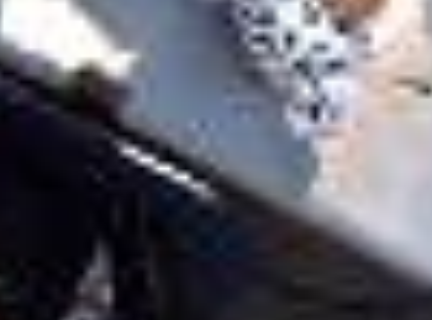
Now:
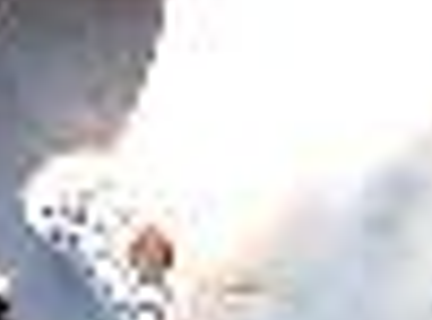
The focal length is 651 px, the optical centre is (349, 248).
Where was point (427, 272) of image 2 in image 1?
out of view
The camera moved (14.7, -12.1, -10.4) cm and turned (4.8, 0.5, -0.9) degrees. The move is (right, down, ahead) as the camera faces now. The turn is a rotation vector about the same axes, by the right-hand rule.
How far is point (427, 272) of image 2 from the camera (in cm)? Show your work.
In image 1: out of view, so can't triangulate
Depth ≈ 66.0 cm
